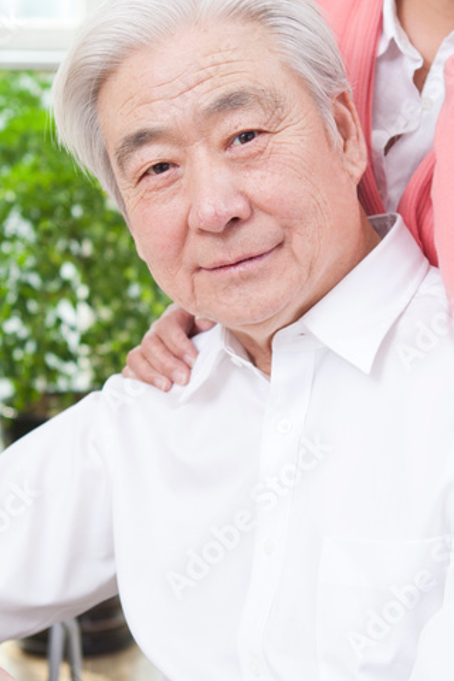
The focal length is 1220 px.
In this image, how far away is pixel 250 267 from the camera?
113 cm

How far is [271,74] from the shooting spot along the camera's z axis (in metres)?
1.13

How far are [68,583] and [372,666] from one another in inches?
14.6

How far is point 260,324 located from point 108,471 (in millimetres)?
237

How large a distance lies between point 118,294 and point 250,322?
1752 millimetres

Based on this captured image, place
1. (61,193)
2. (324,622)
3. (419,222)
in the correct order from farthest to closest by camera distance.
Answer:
(61,193) > (419,222) > (324,622)

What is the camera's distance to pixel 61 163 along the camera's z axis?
286 centimetres

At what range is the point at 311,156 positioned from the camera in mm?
1144

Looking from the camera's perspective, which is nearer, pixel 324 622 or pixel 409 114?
pixel 324 622

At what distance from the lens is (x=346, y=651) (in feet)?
3.53

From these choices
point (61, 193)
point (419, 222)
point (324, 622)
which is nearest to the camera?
point (324, 622)

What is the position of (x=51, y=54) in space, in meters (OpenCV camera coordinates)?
(-0.51, -0.83, 3.61)

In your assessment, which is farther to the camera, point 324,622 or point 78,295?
point 78,295

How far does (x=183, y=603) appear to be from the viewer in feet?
3.89

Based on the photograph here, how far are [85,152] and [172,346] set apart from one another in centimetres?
22

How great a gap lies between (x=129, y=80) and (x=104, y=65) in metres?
0.03

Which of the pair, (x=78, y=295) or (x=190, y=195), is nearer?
(x=190, y=195)

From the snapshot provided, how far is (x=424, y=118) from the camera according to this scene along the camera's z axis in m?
1.34

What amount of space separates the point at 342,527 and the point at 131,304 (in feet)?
6.07

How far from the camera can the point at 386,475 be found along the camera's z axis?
3.62 feet

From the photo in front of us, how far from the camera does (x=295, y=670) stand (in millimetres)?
1102

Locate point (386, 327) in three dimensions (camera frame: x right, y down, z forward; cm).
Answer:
(15, -1, 115)

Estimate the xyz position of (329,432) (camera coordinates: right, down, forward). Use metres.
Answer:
(0.10, 0.09, 1.14)
